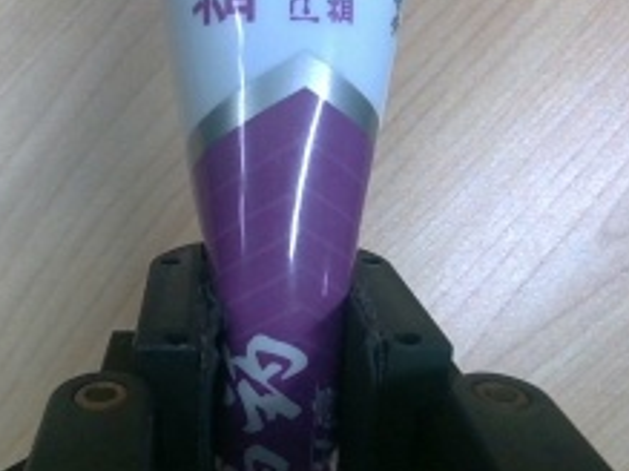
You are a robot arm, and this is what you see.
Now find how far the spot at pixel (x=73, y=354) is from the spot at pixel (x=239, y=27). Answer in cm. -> 10.3 cm.
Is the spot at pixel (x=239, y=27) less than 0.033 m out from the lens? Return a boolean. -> False
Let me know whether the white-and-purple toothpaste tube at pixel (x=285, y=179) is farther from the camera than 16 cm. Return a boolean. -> False
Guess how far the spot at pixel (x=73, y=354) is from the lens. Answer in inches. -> 5.9 in.
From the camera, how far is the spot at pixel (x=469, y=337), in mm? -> 163 mm.
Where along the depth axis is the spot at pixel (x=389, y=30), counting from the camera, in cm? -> 8.8 cm.
